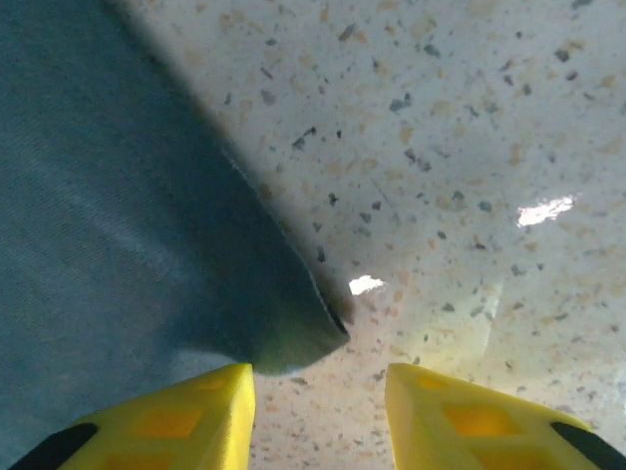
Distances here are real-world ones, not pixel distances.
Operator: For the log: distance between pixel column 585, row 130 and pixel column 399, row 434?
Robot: 2.6 in or so.
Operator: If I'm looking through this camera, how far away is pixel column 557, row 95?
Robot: Estimated at 2.4 in.
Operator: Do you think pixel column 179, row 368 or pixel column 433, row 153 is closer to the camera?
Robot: Pretty sure it's pixel column 433, row 153.
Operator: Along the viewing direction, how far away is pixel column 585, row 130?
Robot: Roughly 2.5 in.
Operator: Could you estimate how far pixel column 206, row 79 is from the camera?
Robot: Maybe 2.7 in.
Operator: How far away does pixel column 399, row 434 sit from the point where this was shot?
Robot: It's about 3.2 in away.
